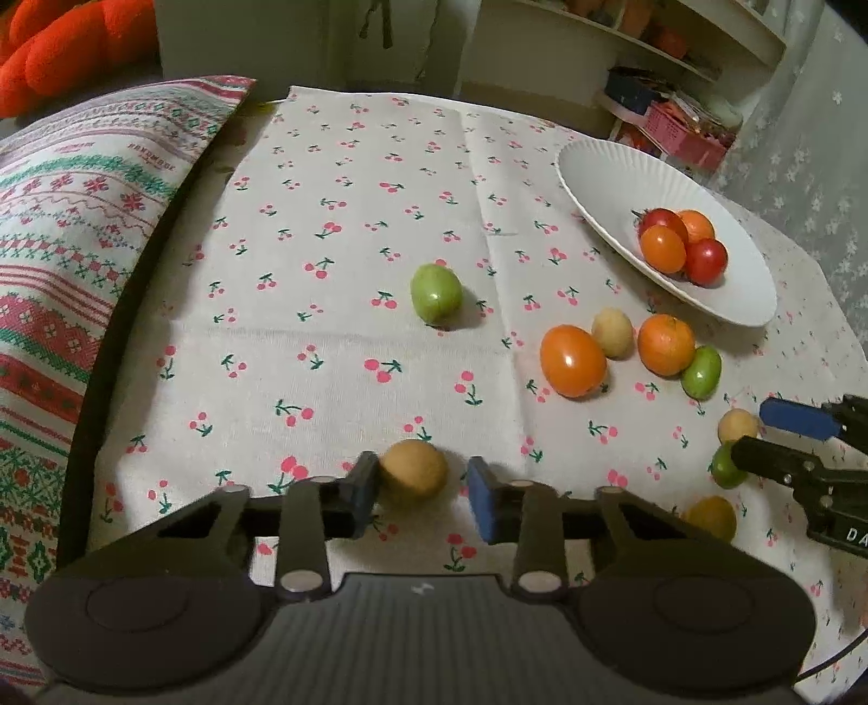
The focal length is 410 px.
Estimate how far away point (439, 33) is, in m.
0.751
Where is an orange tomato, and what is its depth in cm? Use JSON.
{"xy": [573, 361], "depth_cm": 18.3}
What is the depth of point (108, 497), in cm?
13.1
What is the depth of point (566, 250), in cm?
26.1
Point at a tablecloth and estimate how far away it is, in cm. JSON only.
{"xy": [348, 304], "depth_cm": 20.8}
